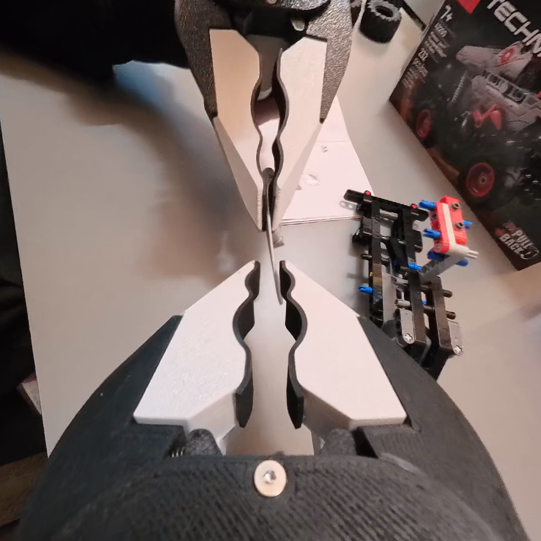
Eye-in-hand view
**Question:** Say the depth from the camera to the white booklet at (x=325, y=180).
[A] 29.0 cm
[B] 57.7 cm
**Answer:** A

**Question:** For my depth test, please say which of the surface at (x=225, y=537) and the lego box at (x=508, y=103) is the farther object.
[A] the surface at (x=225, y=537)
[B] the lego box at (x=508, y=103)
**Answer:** B

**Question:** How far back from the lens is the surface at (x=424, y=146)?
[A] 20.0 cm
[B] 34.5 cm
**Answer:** B

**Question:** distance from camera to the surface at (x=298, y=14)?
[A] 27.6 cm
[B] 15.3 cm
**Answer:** B

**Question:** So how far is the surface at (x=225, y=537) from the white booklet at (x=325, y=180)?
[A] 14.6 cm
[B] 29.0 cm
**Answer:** B

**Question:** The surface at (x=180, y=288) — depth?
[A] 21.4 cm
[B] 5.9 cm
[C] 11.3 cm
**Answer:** A

